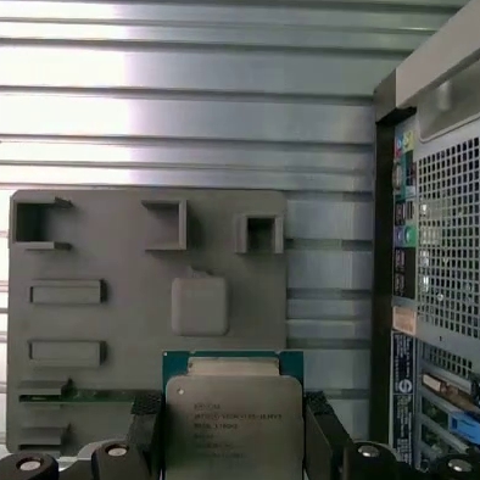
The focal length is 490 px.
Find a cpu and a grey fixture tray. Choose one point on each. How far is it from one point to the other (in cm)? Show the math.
Cpu: pixel (224, 420), depth ≈ 14.9 cm
Grey fixture tray: pixel (122, 269), depth ≈ 38.1 cm
Difference across the image ≈ 7.4 cm
Depth difference = 38.1 - 14.9 = 23.2 cm
Total distance = sqrt(difference across the image^2 + depth difference^2) = sqrt(7.4^2 + 23.2^2) = 24.4 cm
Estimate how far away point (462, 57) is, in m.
0.25
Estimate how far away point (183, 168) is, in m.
0.39
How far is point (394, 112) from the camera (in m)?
0.35
